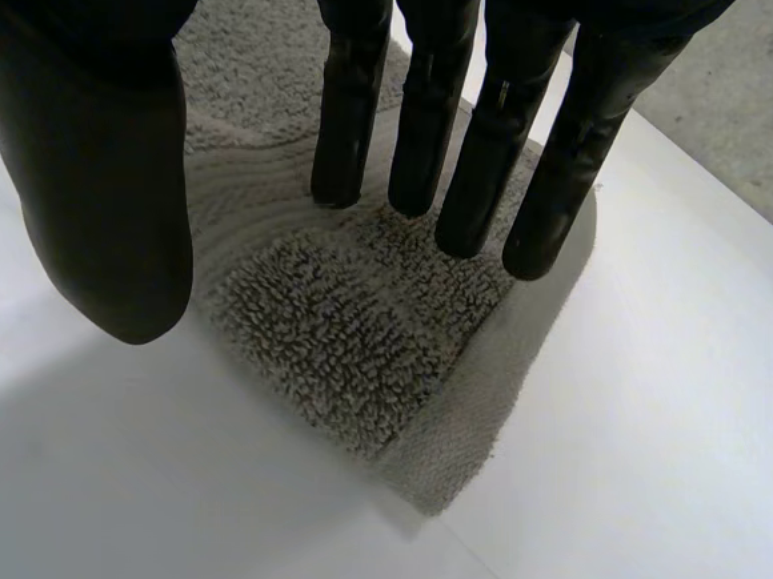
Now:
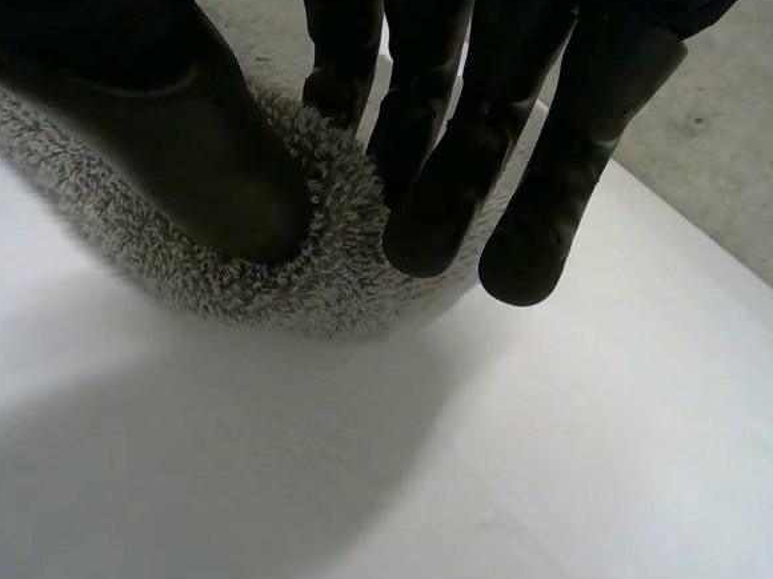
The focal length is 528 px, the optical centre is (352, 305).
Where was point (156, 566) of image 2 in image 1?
out of view
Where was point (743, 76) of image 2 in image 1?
out of view
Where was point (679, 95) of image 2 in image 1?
out of view
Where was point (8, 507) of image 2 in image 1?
out of view
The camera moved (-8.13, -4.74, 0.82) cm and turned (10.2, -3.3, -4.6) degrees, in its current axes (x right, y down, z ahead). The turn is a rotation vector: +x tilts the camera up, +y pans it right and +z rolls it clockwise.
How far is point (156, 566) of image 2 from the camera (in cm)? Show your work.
In image 1: out of view, so can't triangulate
Depth by eye ≈ 9.2 cm
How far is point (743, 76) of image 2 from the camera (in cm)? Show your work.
In image 1: out of view, so can't triangulate
Depth by eye ≈ 50.5 cm
